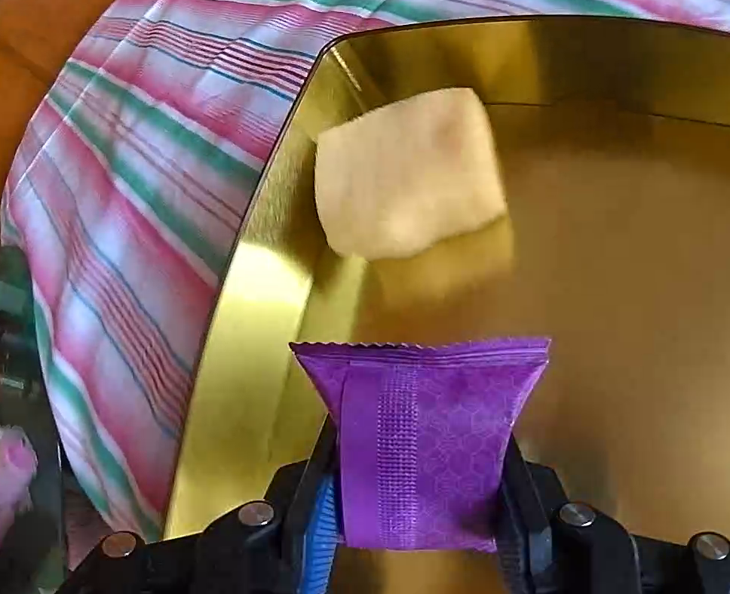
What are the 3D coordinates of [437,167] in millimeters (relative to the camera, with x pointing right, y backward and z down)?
(25, -157, -45)

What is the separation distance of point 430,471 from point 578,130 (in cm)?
15.4

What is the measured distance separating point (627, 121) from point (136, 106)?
34.8 cm

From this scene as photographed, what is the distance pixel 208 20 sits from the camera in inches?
13.22

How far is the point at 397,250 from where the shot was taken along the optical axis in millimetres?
176

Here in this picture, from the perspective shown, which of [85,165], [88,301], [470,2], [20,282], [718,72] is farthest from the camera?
[20,282]

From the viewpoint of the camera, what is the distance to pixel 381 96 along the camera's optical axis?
202 millimetres

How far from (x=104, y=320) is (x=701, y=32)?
34.0cm

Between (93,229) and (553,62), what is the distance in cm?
30.1

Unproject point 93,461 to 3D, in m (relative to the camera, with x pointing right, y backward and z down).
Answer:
(-0.171, -0.239, 0.099)

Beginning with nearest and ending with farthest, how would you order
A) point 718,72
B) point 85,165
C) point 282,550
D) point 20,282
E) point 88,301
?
point 282,550, point 718,72, point 88,301, point 85,165, point 20,282

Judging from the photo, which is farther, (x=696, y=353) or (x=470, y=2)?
(x=470, y=2)

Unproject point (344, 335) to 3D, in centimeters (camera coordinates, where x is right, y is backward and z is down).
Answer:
(-0.9, -19.0, 1.6)

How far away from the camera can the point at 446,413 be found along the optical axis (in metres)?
0.09

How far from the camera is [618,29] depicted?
128 mm

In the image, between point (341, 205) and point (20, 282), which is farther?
point (20, 282)

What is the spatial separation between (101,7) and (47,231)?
0.46 m

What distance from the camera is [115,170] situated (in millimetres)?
298

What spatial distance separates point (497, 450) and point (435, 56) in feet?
0.52

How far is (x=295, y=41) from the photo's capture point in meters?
0.27

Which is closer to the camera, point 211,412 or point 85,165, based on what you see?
point 211,412

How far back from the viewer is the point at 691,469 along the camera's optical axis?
0.399 ft

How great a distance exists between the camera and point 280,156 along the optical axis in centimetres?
17.4
